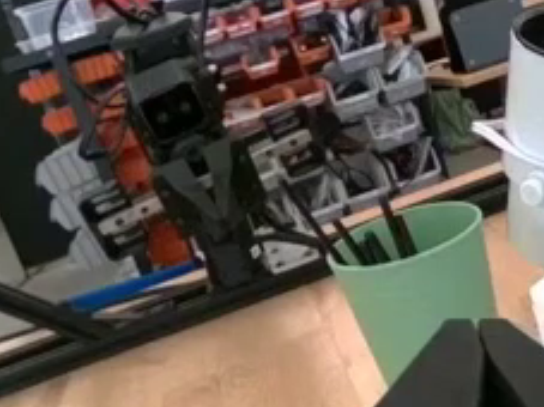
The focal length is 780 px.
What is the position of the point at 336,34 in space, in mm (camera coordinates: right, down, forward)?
(195, -487, 2261)

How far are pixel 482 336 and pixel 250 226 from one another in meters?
0.678

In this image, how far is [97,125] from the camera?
253.4 cm

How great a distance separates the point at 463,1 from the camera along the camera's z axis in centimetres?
222.2

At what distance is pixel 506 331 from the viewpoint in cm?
9.6

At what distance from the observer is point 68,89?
2530 millimetres

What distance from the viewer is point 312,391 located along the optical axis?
0.549m

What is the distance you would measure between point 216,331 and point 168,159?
193 millimetres

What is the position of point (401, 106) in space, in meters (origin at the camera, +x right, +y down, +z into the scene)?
(0.387, -0.285, 2.275)

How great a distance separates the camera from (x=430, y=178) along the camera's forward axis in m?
2.312

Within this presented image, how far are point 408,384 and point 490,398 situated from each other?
10 mm

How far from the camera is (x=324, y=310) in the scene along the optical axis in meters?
0.684

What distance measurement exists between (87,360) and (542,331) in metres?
0.632

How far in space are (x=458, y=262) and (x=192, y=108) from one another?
0.295 m

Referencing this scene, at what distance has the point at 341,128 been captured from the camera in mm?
2323

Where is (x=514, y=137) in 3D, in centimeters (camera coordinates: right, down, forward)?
(15.0, -4.1, 46.8)

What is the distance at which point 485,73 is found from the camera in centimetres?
218.1
